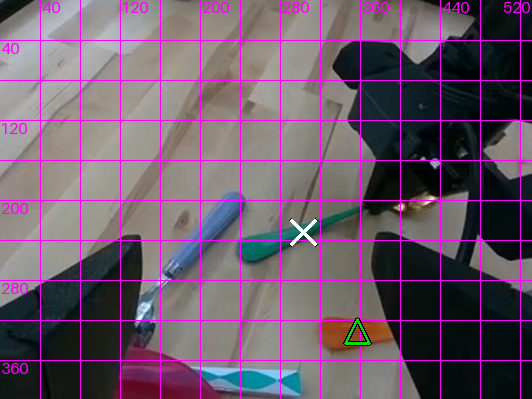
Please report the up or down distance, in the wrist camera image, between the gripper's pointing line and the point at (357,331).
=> Down: 14.0 centimetres
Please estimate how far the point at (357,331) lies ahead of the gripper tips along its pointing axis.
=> 13.9 centimetres
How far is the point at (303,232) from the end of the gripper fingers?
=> 22.7 centimetres
